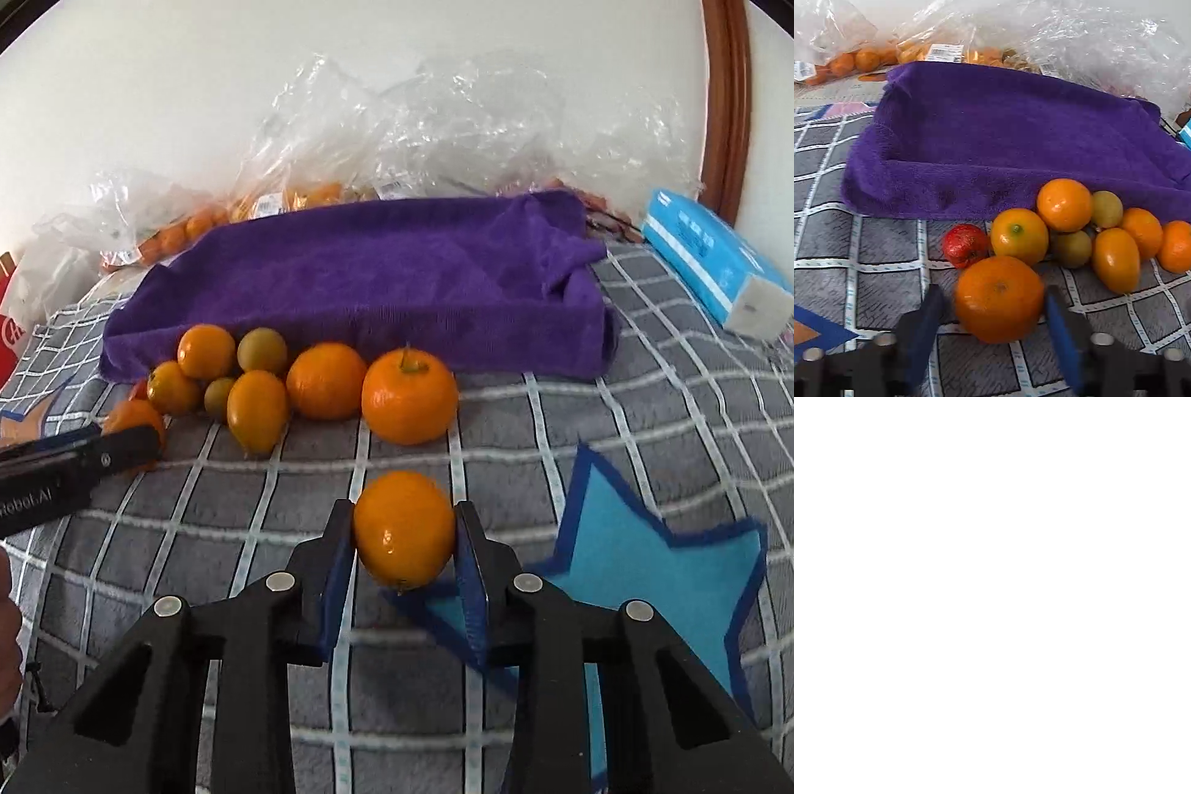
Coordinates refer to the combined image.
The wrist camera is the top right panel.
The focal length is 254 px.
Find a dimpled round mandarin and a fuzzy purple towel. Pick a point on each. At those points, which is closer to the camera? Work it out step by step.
Dimpled round mandarin: pixel (1000, 299), depth ≈ 10.0 cm
Fuzzy purple towel: pixel (1018, 147), depth ≈ 21.5 cm
Compare the depths: 10.0 < 21.5
Closer: dimpled round mandarin
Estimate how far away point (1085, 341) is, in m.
0.07
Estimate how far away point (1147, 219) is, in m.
0.15
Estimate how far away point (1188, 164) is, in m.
0.23
